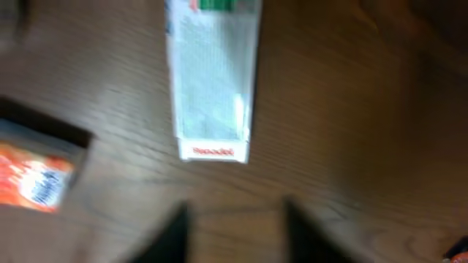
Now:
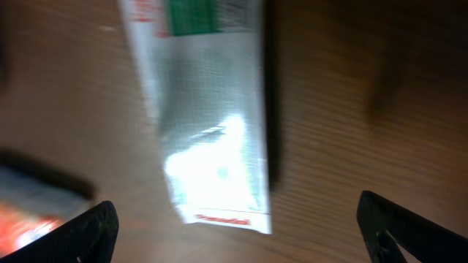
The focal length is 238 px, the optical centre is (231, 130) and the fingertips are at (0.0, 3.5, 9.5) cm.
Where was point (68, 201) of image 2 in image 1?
[66, 147]
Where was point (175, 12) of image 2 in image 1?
[203, 1]
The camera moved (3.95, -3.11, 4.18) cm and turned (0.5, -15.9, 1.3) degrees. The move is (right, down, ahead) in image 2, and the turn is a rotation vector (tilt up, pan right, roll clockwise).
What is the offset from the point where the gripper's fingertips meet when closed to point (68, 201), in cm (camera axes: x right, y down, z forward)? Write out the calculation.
Match in image 1: (66, 147)
Lens distortion: small
With the camera's turn undone = (66, 147) rotated by (-0.5, 15.9, -1.3) degrees = (150, 149)
Shift in x = 150 - 68 = 82 px
Pixels from centre = 150 - 231 = -81 px
Depth = (focal length × move right - pixels from centre × move ahead) / shift = (238 × 3.95 - (-81) × 4.18) / 82 = (940.1 - (-338.58)) / 82 = 1278.68 / 82 = 15.6 cm
Right of the camera ≈ -10.9 cm
Down from the camera ≈ 4.7 cm
Offset = (right, down, depth) - fingertips = (-10.9, 4.7, 15.6) - (0.0, 3.5, 9.5) = (-10.9, 1.2, 6.1) cm
Between the fingers? no
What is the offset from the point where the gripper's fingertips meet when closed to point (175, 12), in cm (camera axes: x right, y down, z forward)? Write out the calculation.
Match in image 1: (203, 1)
Lens distortion: small
With the camera's turn undone = (203, 1) rotated by (-0.5, 15.9, -1.3) degrees = (267, 3)
Shift in x = 267 - 175 = 92 px
Pixels from centre = 267 - 231 = 36 px
Depth = (focal length × move right - pixels from centre × move ahead) / shift = (238 × 3.95 - 36 × 4.18) / 92 = (940.1 - 150.48) / 92 = 789.62 / 92 = 8.6 cm
Right of the camera = (x - centre x) × depth / focal length = (175 - 231) × 8.6 / 238 = -2.0 cm
Down from the camera = (y - centre y) × depth / focal length = (12 - 130) × 8.6 / 238 = -4.3 cm
Offset = (right, down, depth) - fingertips = (-2.0, -4.3, 8.6) - (0.0, 3.5, 9.5) = (-2.0, -7.8, -0.9) cm
Between the fingers? no
